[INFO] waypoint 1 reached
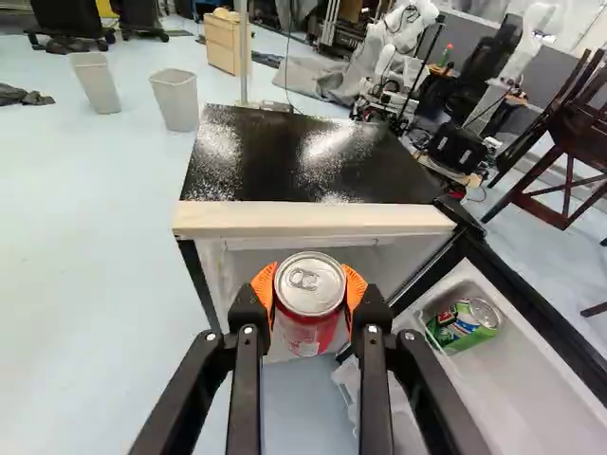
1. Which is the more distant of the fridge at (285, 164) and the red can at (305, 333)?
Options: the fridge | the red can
the fridge
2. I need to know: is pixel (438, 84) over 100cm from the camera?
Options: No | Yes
Yes
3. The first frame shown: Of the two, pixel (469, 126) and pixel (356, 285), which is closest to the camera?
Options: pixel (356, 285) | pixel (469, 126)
pixel (356, 285)
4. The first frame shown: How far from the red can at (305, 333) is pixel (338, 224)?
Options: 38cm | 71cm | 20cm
20cm
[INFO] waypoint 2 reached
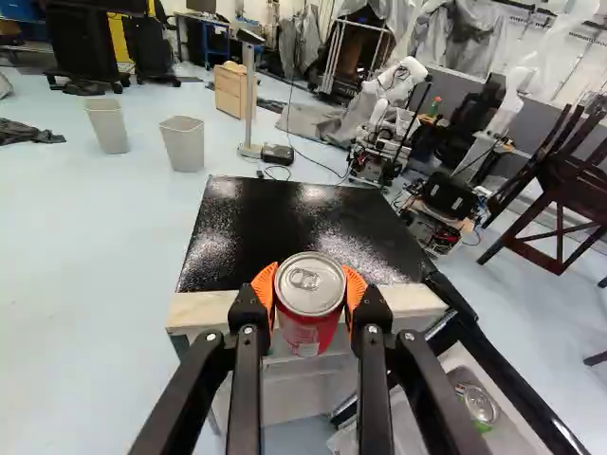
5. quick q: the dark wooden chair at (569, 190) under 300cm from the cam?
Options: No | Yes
Yes
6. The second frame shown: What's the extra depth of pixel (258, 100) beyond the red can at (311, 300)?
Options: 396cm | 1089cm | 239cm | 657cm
396cm
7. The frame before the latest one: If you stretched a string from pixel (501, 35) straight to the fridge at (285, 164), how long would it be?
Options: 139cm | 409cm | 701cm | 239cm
239cm
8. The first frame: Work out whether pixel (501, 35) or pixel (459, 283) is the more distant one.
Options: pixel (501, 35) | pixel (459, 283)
pixel (501, 35)
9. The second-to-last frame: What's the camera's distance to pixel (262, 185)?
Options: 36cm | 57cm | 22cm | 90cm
36cm
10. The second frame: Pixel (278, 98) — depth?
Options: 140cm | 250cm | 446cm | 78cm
446cm
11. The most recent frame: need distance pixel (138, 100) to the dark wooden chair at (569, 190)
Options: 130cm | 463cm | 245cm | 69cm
463cm
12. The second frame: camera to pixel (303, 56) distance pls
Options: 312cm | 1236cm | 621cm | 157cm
621cm
